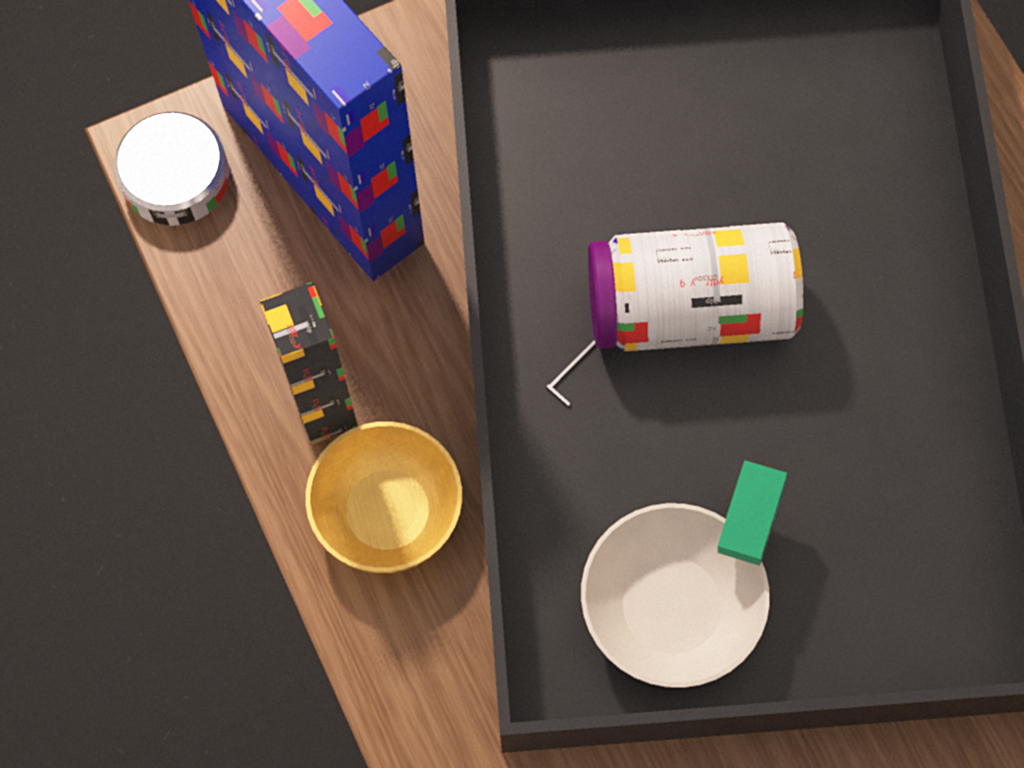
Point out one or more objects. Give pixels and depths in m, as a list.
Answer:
- bowl (672, 597): 1.427 m

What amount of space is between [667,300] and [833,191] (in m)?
0.200

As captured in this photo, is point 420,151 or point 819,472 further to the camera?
point 420,151

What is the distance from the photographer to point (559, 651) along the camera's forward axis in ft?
4.655

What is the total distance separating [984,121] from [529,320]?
1.217 feet

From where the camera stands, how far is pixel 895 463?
1463 mm

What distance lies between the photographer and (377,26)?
5.232 feet

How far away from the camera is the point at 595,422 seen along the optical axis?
1.477 m

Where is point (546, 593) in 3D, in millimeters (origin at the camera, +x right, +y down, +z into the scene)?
(25, 152, 1433)

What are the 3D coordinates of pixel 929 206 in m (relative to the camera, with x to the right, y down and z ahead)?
(0.323, -0.137, 1.533)

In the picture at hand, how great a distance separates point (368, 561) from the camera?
4.689 ft

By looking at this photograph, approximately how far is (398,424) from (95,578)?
95.5 centimetres

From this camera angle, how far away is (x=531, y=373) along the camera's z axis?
1.490 meters

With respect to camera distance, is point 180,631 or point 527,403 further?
point 180,631

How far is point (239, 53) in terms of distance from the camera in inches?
54.74

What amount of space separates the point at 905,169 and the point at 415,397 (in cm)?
42.3

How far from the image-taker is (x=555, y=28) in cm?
158.9
